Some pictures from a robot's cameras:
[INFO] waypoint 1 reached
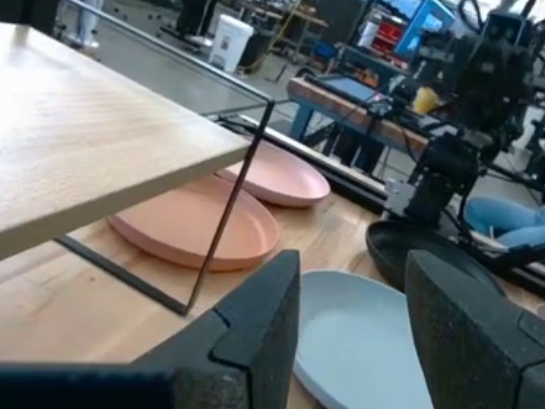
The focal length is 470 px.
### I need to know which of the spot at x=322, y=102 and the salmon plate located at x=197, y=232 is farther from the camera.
the spot at x=322, y=102

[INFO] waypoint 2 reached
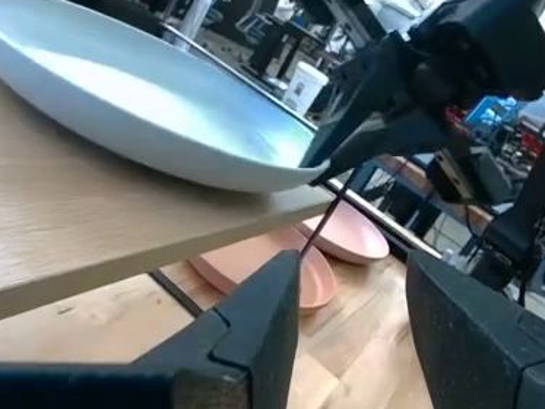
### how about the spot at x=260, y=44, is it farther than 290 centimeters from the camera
yes

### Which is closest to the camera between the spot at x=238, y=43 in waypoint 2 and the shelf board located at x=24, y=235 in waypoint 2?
the shelf board located at x=24, y=235 in waypoint 2

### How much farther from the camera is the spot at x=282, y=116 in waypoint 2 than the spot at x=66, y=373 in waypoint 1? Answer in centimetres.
28.4 centimeters

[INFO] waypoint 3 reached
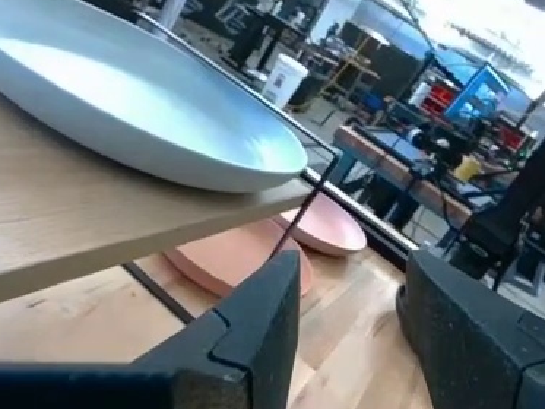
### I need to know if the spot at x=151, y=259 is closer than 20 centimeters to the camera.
no

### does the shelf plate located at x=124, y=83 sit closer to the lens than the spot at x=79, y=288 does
yes

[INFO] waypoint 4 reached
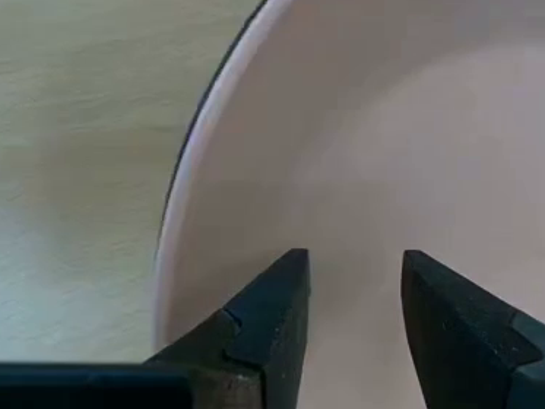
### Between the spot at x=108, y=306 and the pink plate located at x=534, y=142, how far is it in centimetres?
13.0 centimeters

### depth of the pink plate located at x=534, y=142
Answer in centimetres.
13.0 centimeters

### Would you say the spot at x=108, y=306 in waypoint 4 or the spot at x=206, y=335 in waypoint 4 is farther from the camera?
the spot at x=108, y=306 in waypoint 4

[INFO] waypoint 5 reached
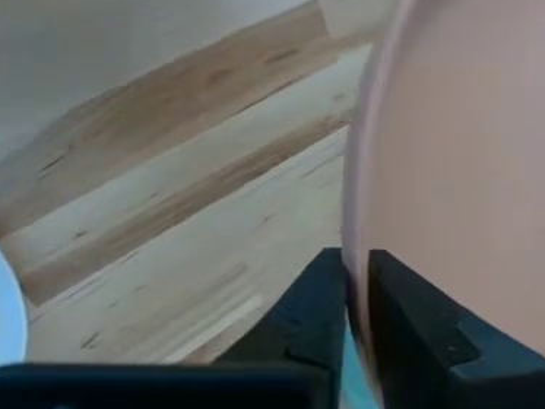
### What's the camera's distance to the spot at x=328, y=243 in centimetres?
35.7 centimeters

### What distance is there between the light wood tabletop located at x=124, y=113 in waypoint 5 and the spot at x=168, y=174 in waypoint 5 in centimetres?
4.3 centimeters

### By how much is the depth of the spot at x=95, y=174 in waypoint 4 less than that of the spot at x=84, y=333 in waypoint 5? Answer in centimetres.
16.3 centimeters

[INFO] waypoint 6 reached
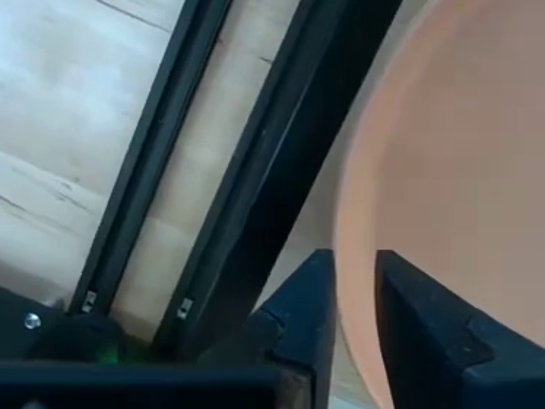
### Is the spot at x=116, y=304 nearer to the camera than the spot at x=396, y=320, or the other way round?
the spot at x=396, y=320

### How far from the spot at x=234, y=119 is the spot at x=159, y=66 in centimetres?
5.1 centimeters

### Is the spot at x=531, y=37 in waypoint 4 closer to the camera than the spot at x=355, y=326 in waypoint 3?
yes

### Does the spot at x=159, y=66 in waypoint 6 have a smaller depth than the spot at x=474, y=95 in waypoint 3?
yes

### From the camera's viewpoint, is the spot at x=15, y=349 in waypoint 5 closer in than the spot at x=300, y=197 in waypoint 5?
yes

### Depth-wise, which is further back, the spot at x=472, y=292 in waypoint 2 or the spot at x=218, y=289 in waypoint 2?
the spot at x=218, y=289 in waypoint 2

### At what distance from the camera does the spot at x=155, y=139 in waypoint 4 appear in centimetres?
13.1 centimeters

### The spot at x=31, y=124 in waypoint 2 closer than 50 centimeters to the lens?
yes

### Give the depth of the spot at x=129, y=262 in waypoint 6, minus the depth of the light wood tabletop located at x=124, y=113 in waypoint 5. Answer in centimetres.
4.5 centimeters

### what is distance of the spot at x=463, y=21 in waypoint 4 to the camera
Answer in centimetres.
11.3 centimeters

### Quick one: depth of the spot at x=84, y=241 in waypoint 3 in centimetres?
15.5 centimeters

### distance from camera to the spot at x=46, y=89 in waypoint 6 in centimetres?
28.8 centimeters

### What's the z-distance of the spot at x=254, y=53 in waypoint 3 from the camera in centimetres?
462.5 centimeters

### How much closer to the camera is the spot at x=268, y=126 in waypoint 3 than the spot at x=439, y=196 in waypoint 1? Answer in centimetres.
40.6 centimeters

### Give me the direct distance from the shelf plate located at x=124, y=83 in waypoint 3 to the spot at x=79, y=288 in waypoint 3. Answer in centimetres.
15.7 centimeters

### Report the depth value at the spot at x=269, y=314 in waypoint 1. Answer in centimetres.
7.3 centimeters

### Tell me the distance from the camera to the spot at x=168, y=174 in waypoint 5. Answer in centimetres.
28.6 centimeters

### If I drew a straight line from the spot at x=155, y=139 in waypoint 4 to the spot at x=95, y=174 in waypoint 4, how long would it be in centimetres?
1.8 centimeters

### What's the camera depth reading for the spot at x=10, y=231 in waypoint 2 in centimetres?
14.1 centimeters

